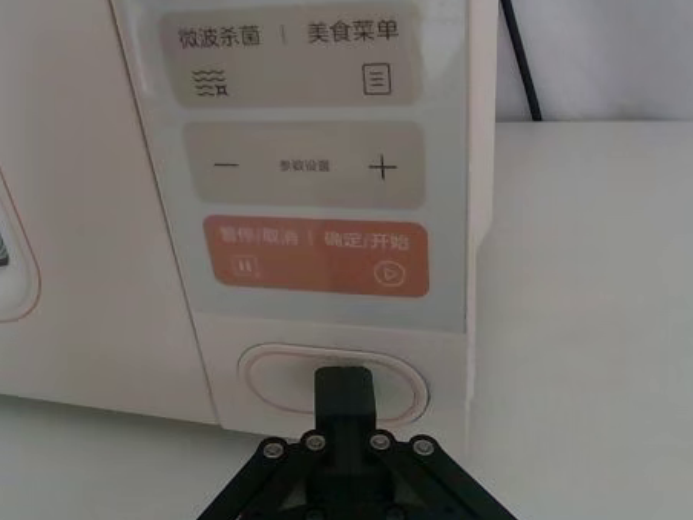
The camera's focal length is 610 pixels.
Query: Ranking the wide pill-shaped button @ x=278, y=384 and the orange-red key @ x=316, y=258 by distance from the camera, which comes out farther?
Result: the wide pill-shaped button
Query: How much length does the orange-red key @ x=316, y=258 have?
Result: 2.3 inches
